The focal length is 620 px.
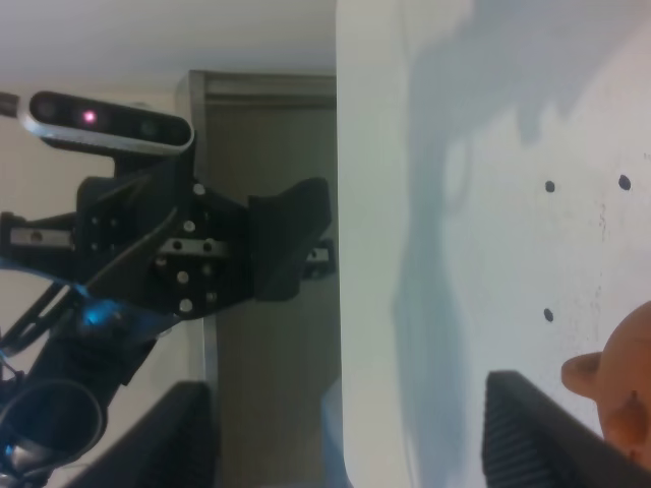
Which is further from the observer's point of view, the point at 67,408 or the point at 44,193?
the point at 44,193

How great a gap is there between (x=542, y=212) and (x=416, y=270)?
0.19 m

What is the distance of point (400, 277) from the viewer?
1.958ft

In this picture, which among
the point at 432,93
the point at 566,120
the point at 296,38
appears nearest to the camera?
the point at 566,120

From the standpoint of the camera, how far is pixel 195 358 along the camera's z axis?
1221mm

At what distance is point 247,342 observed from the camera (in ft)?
4.43

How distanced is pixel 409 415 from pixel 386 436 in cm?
6.9

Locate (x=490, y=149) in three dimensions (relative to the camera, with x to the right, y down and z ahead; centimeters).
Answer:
(11.5, -6.8, 44.0)

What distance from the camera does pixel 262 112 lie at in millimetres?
1343

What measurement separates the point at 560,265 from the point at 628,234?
0.182 ft

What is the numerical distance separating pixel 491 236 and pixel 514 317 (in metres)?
0.06

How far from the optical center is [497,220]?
1.432ft

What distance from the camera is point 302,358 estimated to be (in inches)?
54.79

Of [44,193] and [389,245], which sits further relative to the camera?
[44,193]

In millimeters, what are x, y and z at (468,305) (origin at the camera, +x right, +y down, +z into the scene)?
(109, 46, 481)

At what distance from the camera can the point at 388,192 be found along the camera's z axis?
611 mm

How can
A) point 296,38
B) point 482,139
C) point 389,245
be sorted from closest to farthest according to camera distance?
point 482,139 < point 389,245 < point 296,38

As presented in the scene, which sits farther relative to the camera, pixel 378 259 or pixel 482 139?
pixel 378 259

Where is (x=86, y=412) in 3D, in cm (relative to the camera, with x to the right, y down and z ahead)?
(-16.1, 11.2, 42.0)

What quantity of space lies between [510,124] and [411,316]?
8.76 inches

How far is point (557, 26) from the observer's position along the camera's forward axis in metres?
0.37

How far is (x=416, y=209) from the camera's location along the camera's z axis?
557mm

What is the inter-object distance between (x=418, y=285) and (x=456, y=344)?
2.98 inches
